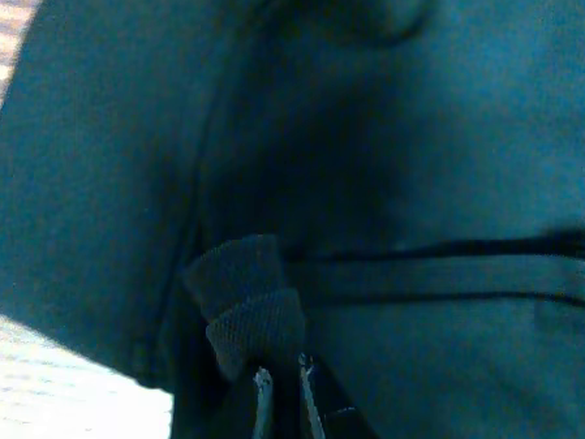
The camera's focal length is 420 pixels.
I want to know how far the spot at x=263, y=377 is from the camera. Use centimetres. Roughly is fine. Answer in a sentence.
It's 8 cm away.
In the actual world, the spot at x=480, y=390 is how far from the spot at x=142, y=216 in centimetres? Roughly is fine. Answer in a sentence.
My estimate is 12 cm.
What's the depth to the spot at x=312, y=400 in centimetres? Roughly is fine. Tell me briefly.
About 7 cm from the camera.
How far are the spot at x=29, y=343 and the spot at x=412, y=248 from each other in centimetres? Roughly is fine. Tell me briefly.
12 cm
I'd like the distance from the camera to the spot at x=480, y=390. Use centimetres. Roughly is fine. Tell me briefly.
Around 14 cm.
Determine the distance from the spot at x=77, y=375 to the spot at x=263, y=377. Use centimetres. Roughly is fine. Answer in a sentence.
I get 8 cm.
